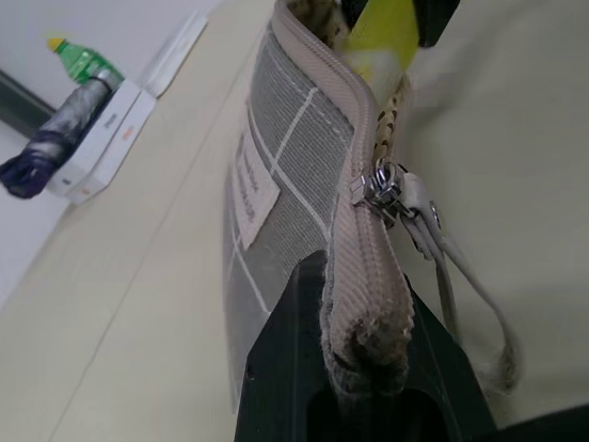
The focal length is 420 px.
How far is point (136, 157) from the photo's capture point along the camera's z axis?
0.52m

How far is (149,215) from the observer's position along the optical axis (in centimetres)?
36.7

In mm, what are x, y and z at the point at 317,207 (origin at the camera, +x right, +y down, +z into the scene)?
(6, -3, 111)

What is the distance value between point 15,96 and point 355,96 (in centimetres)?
94.9

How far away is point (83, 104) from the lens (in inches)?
22.65

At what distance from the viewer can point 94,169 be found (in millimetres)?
524

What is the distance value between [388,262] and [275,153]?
7.3 centimetres

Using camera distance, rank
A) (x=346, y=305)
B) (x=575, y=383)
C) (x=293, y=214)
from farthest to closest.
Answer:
(x=293, y=214)
(x=575, y=383)
(x=346, y=305)

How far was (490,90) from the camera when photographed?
16.0cm

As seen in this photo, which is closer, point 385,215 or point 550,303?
point 385,215

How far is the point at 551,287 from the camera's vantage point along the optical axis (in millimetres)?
101

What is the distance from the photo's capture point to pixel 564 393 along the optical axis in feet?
0.28

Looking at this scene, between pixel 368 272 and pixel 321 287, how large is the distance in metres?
0.01

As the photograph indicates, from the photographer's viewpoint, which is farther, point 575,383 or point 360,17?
point 360,17

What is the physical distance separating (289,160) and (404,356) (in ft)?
0.25

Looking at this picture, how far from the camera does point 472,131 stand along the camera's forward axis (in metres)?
0.15

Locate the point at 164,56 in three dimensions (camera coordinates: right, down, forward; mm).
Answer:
(-194, -246, 630)

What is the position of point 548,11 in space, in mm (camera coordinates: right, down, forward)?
(99, -82, 162)

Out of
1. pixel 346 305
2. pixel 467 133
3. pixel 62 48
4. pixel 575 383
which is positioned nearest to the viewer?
pixel 346 305

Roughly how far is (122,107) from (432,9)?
1.741 feet

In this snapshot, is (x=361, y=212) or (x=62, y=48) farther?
(x=62, y=48)

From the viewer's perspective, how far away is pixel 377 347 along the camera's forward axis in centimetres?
5.9
